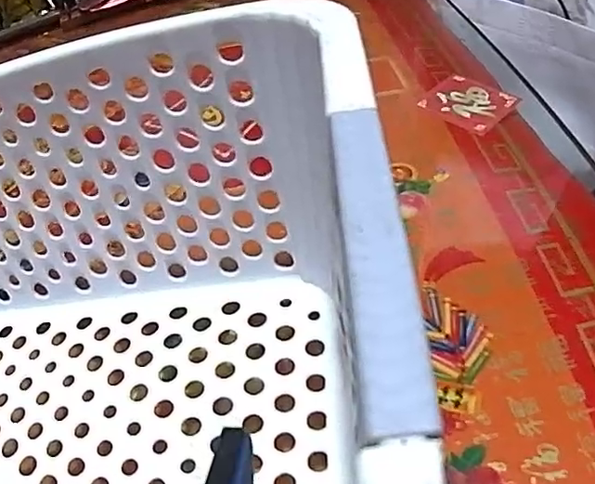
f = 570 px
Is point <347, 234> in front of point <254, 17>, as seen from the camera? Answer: Yes.
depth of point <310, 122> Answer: 18.6 centimetres.
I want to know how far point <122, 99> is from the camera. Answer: 18.9 centimetres.
